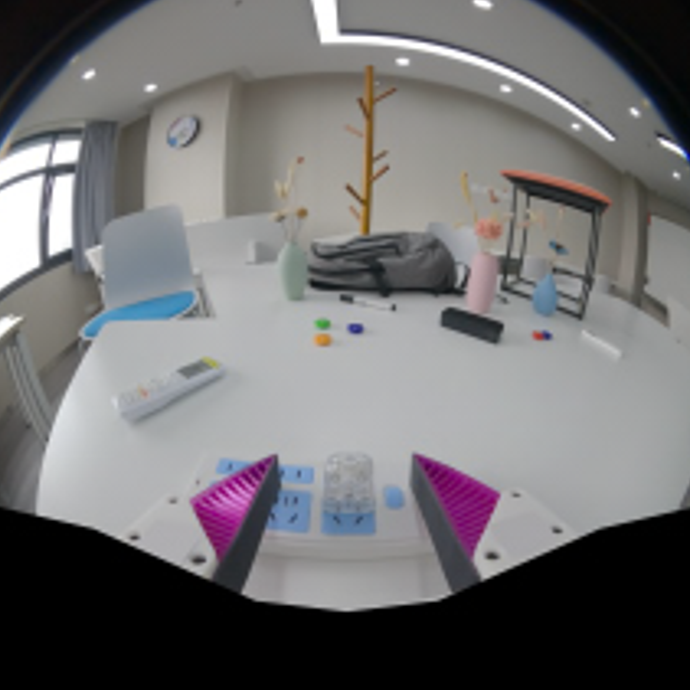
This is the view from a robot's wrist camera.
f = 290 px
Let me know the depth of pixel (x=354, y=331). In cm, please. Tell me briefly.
Seen from the camera, pixel (x=354, y=331) lies at a depth of 53.1 cm.
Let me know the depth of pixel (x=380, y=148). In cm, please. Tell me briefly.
Seen from the camera, pixel (x=380, y=148) lies at a depth of 231.4 cm.
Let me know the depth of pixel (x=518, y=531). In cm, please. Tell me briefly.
Seen from the camera, pixel (x=518, y=531) lies at a depth of 6.4 cm.
